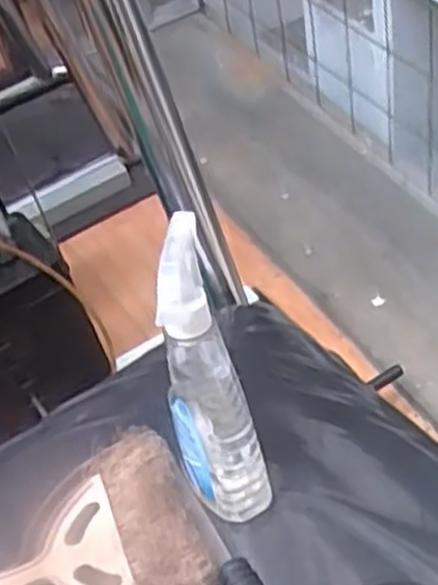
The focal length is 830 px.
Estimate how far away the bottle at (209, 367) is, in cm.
61.6
